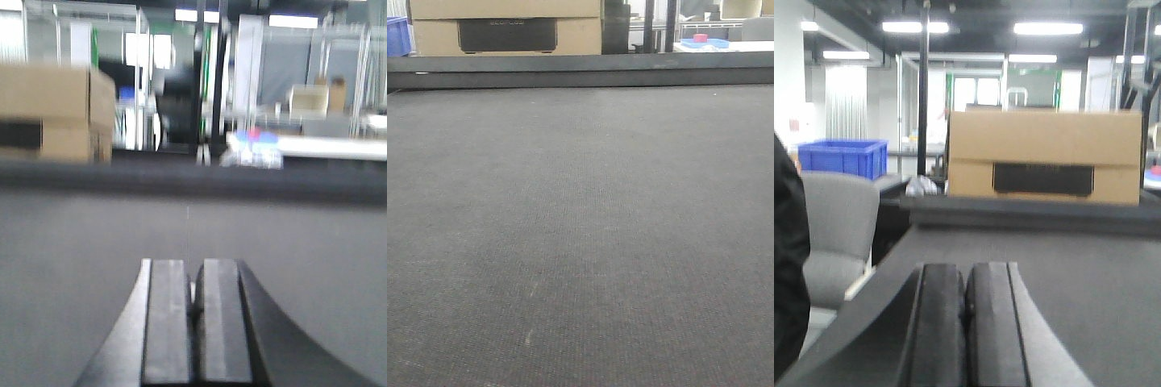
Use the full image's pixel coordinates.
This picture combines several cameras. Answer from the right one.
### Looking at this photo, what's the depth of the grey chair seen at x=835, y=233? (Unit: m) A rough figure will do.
1.15 metres

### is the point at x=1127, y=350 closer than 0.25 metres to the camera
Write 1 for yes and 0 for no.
0

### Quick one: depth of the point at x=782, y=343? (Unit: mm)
685 millimetres

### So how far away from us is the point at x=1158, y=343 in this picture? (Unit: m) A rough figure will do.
0.47 metres

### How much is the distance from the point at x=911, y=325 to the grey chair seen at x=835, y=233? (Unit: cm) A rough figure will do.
113 centimetres

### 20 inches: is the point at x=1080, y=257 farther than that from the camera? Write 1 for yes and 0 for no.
1

